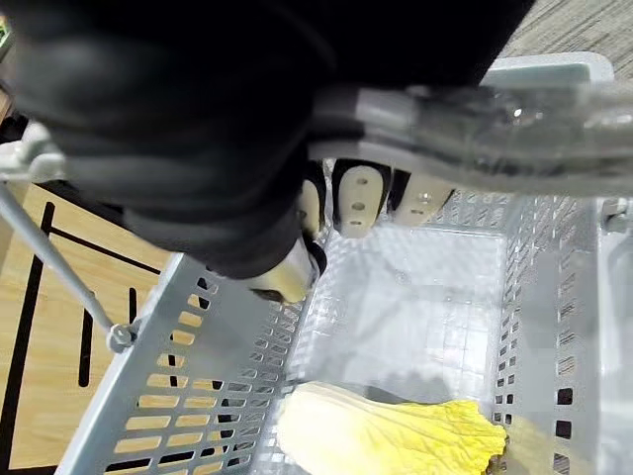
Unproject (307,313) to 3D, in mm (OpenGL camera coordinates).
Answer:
(-2, -81, -379)

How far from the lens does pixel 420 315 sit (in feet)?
1.094

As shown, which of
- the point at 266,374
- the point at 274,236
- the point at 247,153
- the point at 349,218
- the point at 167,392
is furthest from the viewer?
the point at 266,374

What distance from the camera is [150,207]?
0.061 metres

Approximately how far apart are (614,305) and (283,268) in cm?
13.6

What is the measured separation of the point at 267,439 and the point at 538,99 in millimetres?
353

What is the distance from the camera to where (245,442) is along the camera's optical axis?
11.51 inches

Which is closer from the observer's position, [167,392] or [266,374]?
[167,392]

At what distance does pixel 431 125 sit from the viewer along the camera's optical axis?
54mm

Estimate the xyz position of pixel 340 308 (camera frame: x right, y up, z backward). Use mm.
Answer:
(39, -73, -370)

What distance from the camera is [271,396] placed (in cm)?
32.7

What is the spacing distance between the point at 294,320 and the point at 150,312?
184 millimetres

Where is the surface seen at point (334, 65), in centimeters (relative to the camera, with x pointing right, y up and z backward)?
(0.5, 3.5, -5.7)

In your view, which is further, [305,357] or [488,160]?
[305,357]

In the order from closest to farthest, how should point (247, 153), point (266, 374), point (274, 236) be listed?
1. point (247, 153)
2. point (274, 236)
3. point (266, 374)

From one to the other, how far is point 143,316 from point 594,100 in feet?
0.759

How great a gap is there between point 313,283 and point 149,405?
0.566ft

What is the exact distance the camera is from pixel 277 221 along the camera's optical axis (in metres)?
0.071

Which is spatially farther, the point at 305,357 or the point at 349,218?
the point at 305,357

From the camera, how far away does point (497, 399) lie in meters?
0.247

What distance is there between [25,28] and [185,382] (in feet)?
0.824

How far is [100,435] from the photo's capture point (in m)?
0.174

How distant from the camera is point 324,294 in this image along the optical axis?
1.259 feet
